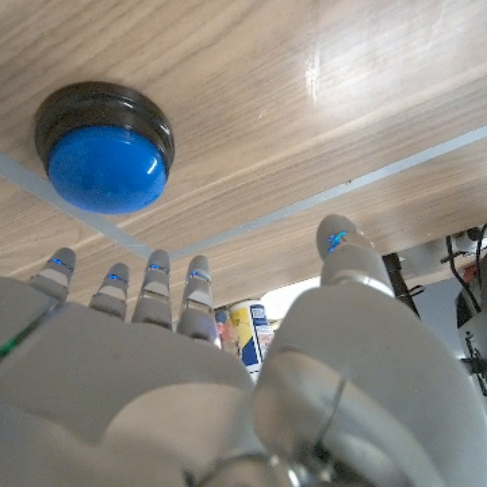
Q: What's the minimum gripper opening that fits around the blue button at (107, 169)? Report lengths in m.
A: 0.07 m
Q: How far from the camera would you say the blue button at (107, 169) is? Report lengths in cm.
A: 18 cm
